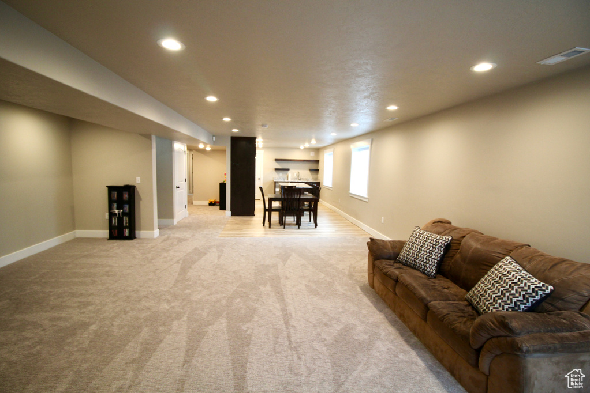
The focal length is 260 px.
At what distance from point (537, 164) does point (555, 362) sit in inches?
68.9

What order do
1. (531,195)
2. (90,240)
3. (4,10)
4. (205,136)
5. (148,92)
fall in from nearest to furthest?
(4,10) → (531,195) → (148,92) → (90,240) → (205,136)

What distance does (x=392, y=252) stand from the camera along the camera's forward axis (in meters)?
3.17

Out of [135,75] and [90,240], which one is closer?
[135,75]

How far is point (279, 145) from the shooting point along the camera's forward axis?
10.0 m

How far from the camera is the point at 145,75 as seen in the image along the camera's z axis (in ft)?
8.44

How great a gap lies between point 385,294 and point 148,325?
2.40 m

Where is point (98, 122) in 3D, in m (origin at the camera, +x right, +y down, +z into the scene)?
(-2.75, -1.04, 3.68)

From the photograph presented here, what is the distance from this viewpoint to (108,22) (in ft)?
5.32

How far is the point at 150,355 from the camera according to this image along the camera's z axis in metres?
2.03

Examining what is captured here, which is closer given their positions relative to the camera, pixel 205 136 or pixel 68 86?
pixel 68 86

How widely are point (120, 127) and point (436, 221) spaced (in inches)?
190

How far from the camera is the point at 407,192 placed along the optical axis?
15.0 ft

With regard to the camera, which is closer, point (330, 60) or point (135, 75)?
point (330, 60)

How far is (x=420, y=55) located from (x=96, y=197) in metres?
5.78

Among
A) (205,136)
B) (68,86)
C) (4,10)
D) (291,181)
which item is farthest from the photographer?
(291,181)

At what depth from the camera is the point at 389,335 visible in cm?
237

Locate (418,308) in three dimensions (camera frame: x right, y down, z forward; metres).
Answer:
(1.07, 0.97, 2.26)

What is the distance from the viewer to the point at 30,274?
11.1 feet

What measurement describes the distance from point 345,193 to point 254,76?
5.84 metres

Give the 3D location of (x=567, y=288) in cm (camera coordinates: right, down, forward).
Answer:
(183, 62, 175)

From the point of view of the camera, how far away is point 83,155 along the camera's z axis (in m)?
4.94

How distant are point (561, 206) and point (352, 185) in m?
5.23
